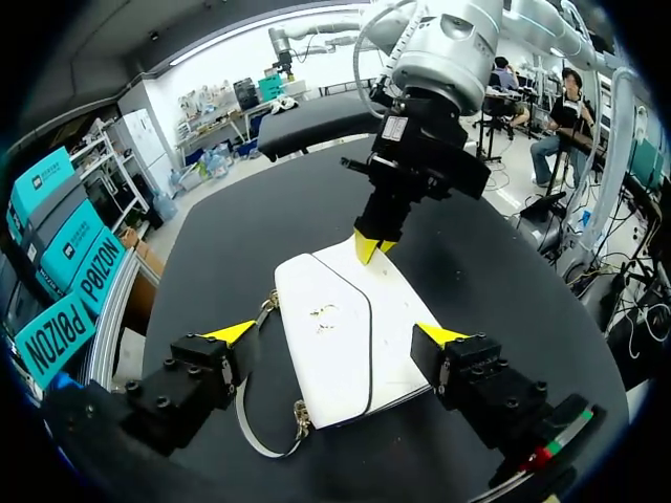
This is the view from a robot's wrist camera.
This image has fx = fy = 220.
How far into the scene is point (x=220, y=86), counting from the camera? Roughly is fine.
From the viewpoint of this photo, point (x=220, y=86) is 3.06 meters away.
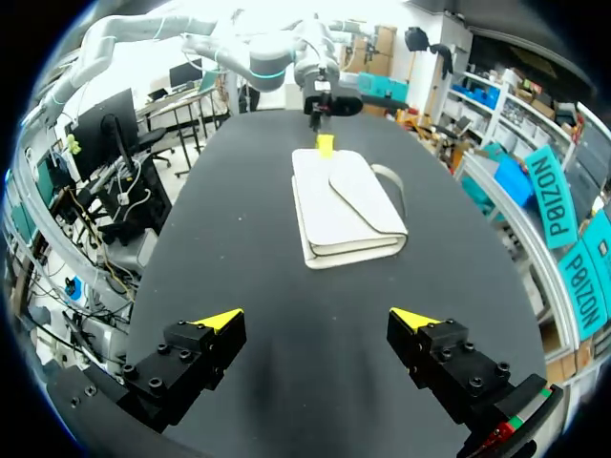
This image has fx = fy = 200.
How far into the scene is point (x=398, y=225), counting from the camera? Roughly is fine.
From the viewpoint of this photo, point (x=398, y=225) is 0.24 meters away.
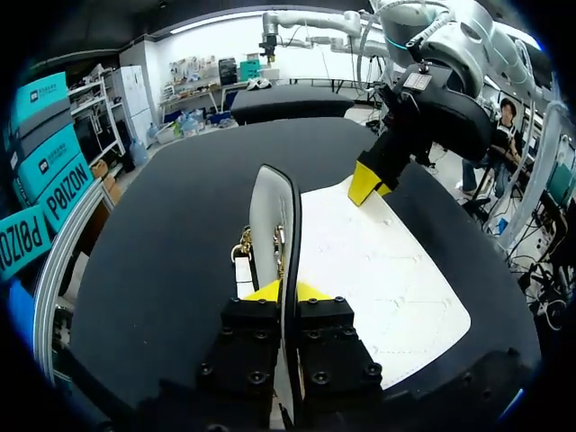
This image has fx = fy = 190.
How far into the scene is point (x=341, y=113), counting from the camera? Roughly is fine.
From the viewpoint of this photo, point (x=341, y=113) is 0.97 meters away.
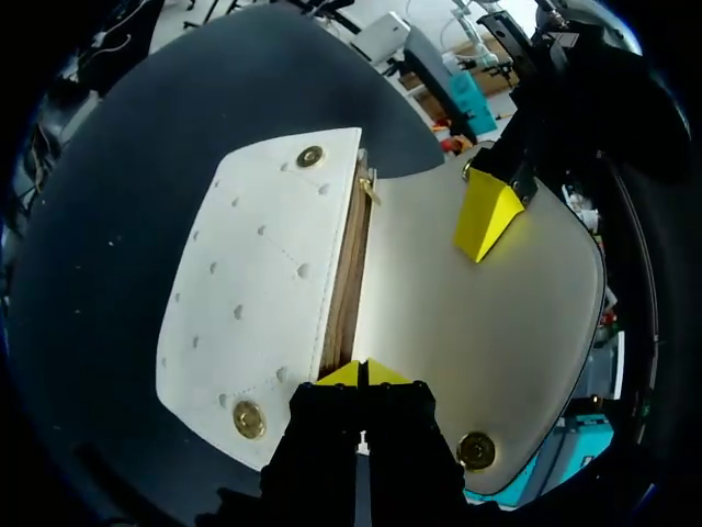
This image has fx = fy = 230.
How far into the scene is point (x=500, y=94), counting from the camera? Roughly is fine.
From the viewpoint of this photo, point (x=500, y=94) is 1.94 meters away.
